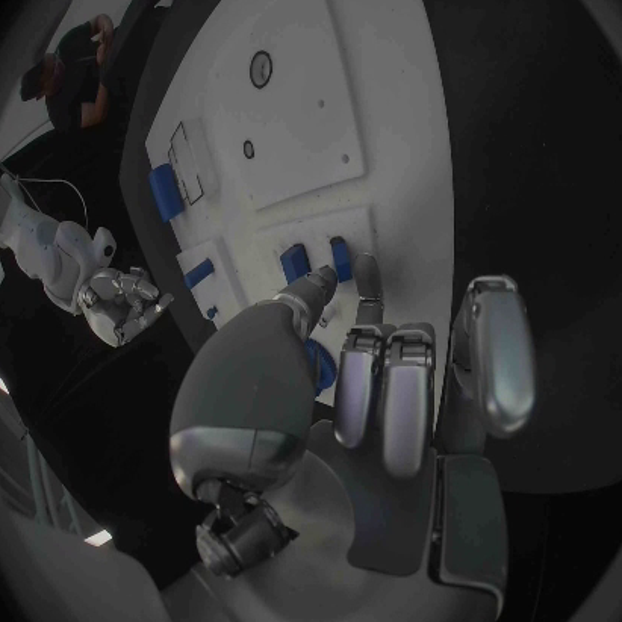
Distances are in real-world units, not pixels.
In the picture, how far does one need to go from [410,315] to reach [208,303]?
11.91 inches

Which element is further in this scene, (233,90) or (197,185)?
(197,185)

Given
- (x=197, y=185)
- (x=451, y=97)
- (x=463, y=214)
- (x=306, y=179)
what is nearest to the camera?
(x=451, y=97)

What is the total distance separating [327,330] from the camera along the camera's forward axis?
199 millimetres

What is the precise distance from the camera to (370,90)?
8.5cm

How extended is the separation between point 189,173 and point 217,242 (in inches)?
2.86

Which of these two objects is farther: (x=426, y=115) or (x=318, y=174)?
(x=318, y=174)

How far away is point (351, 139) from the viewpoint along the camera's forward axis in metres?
0.099

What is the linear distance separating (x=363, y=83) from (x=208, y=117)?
156 millimetres

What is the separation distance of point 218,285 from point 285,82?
21.7cm

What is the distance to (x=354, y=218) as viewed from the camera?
0.401 feet

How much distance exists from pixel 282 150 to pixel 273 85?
38 mm

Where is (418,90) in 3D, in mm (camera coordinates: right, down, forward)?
(54, -93, 72)

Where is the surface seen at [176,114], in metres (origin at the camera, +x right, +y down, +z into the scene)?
(-0.170, -0.189, 0.174)

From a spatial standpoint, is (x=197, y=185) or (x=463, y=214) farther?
(x=197, y=185)

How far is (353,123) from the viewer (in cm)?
9.4

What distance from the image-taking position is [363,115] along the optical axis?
9.4 cm

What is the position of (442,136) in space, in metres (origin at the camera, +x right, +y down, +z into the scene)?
(0.068, -0.074, 0.078)

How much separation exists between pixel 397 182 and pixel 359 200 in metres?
0.027

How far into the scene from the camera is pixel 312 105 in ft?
0.326

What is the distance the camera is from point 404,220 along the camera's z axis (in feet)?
0.368

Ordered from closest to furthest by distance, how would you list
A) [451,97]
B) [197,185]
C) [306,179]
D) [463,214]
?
[451,97] → [463,214] → [306,179] → [197,185]

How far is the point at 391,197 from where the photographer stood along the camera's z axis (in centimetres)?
11.1
